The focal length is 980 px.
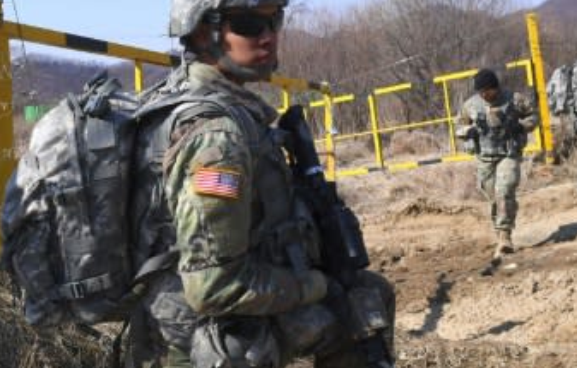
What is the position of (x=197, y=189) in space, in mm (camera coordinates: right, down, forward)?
(-247, 14, 2665)

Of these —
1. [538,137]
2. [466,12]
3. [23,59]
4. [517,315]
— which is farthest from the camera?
[466,12]

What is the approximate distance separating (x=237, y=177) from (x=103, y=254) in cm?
55

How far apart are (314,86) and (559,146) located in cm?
572

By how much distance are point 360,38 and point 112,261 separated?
22.5 metres

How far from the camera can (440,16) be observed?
23400 millimetres

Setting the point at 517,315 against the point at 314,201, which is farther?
the point at 517,315

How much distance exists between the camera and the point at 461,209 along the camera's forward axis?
1079cm

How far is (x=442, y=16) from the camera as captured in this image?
76.7ft

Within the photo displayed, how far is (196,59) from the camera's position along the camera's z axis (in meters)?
3.12

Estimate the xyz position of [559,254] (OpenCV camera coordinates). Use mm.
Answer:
(2139, 569, 8210)

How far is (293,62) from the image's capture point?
25.4 m

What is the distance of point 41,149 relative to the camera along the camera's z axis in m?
2.91

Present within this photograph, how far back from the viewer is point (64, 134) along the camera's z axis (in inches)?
114

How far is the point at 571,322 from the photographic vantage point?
6.11 m

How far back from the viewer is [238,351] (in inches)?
110

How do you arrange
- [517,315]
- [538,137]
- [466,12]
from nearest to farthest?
1. [517,315]
2. [538,137]
3. [466,12]

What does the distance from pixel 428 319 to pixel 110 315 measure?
4156 mm

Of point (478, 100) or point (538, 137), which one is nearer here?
point (478, 100)

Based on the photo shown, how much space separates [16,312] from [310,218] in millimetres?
1753

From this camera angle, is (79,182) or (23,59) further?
(23,59)

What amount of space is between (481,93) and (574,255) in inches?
64.1

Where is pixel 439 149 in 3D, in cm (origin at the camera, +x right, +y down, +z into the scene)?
(241, -55, 1645)
